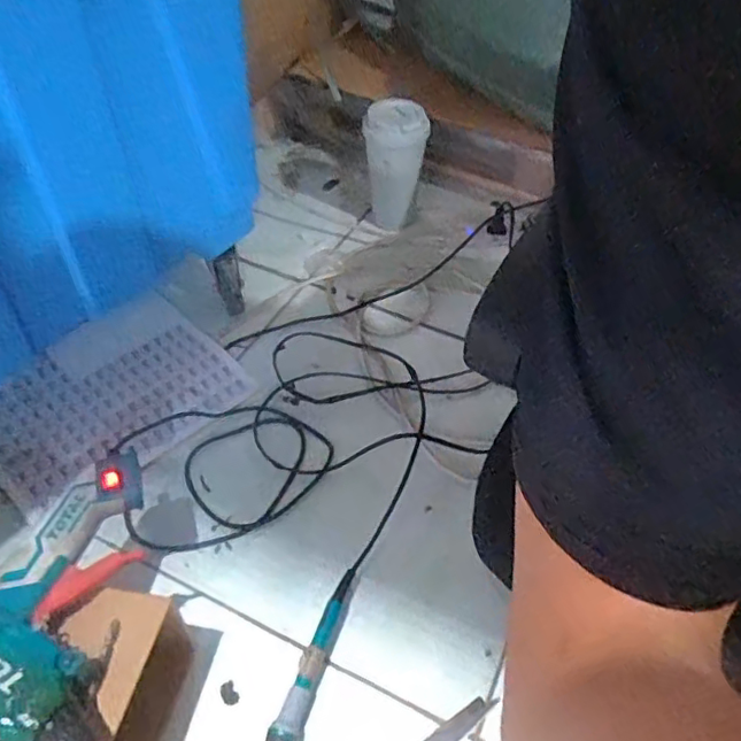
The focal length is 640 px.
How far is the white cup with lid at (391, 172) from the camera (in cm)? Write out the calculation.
Opposite edges: (394, 98), (394, 231)
Actual span ≈ 18.7 cm
Span in the image = 231 − 98 = 133 px
Distance from the camera = focal length × actual span ÷ span in the image = 640 × 18.7 ÷ 133 = 90.0 cm
